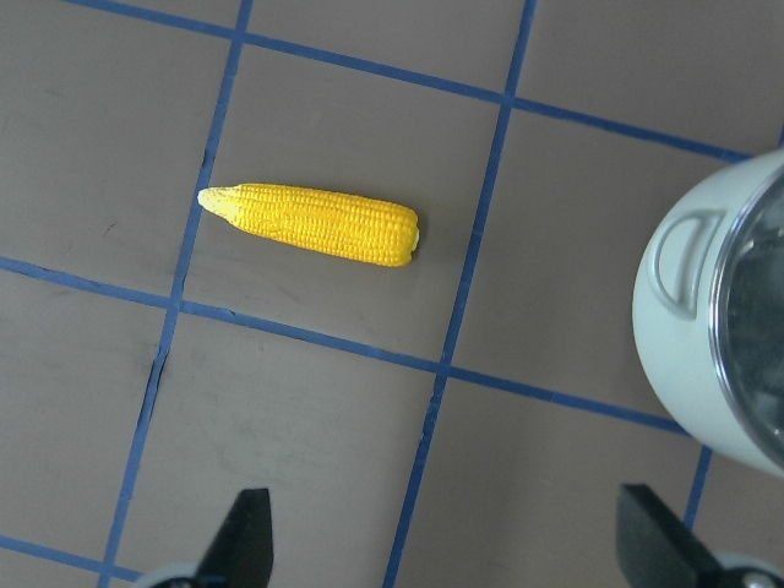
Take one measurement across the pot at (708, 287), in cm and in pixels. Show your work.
Actual size ≈ 20.4 cm
Edge pixels: (708, 178), (708, 445)
Apparent size = 445 − 178 = 267 px
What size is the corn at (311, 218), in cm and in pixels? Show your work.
Actual size ≈ 18.3 cm
Edge pixels: (198, 195), (417, 240)
Apparent size = √((417 − 198)² + (240 − 195)²) = 224 px
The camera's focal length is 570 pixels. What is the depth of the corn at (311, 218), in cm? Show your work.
Distance from the camera = focal length × actual size ÷ apparent size = 570 × 18.3 ÷ 224 = 46.6 cm
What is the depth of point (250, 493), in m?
0.143
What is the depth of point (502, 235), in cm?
49.1
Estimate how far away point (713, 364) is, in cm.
36.2
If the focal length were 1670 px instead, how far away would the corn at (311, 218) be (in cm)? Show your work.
Distance from the camera = focal length × actual size ÷ apparent size = 1670 × 18.3 ÷ 224 = 136.4 cm
